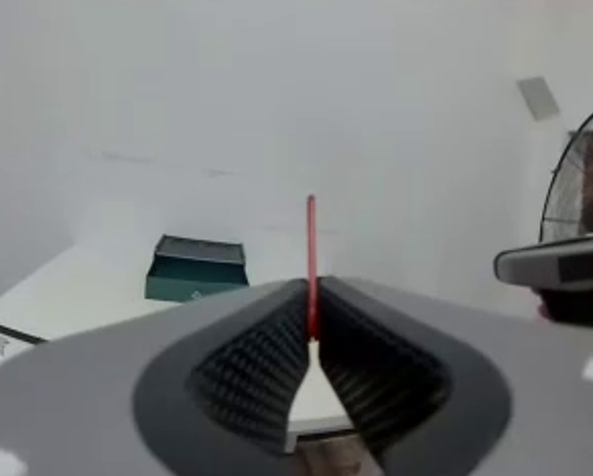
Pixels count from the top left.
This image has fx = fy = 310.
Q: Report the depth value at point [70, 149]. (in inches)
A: 29.4 in
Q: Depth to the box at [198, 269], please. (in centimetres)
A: 81.6 cm
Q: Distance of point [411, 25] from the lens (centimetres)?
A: 91.3 cm
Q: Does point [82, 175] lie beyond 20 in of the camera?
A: yep
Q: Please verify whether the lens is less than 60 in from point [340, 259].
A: yep
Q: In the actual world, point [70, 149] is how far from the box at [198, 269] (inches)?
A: 20.0 in
